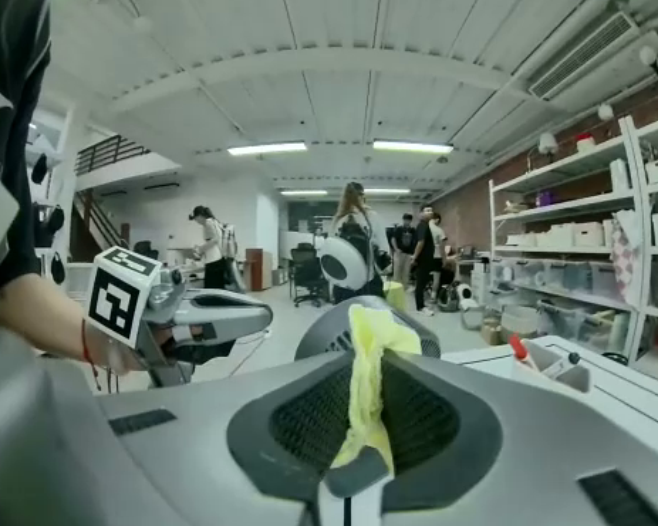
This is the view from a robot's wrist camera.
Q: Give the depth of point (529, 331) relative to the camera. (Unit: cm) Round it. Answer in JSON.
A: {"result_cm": 135}
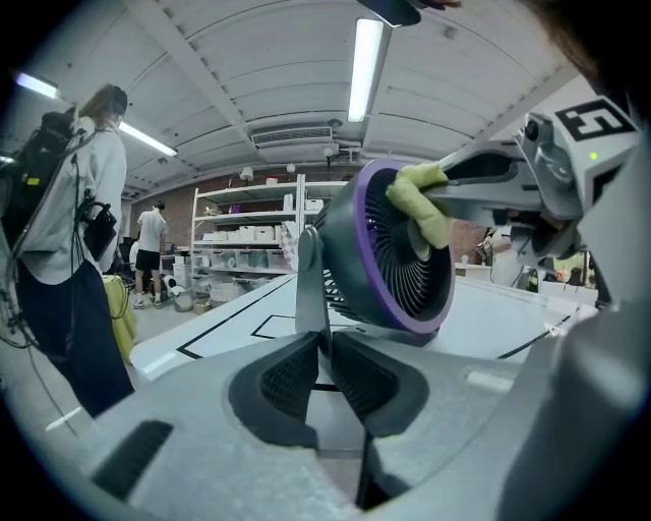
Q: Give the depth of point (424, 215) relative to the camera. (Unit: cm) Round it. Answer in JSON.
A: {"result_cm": 11}
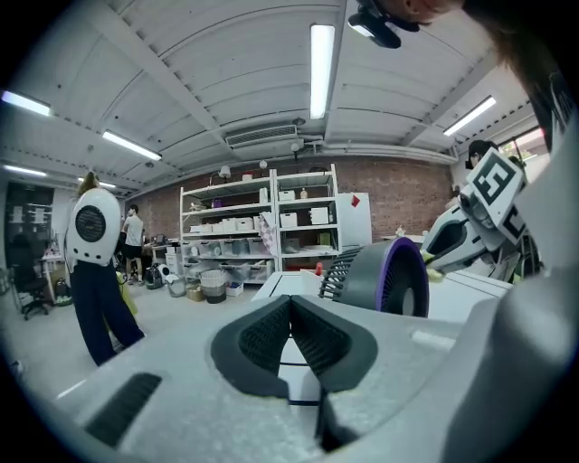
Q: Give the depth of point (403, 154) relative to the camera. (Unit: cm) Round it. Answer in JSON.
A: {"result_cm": 239}
